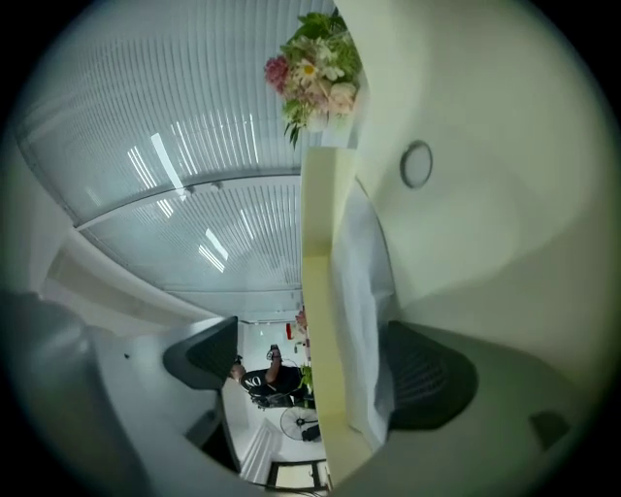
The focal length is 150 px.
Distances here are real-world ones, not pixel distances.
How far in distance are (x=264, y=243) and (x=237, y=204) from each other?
0.834 ft

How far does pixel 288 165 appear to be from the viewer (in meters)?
0.414

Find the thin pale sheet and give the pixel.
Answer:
[364,281]

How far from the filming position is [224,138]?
310 mm

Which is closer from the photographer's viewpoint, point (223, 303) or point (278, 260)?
point (278, 260)

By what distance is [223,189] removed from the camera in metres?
0.433

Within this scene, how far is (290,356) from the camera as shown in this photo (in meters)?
3.056

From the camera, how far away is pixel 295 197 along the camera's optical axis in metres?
0.510

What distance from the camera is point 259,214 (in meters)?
0.548

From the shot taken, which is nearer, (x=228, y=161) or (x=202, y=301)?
(x=228, y=161)

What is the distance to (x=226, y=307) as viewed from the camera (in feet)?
5.929

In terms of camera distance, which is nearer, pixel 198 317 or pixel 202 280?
pixel 202 280

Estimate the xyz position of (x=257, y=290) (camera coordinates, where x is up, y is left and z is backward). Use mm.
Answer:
(-399, 491, -1269)

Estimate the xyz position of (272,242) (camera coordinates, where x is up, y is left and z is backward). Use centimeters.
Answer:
(2.4, 19.1, -70.3)

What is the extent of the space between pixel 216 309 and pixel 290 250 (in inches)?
78.13

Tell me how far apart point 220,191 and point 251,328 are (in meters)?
4.056

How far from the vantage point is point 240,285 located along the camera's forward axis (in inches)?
44.80

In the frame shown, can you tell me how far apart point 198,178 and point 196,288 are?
1214 mm
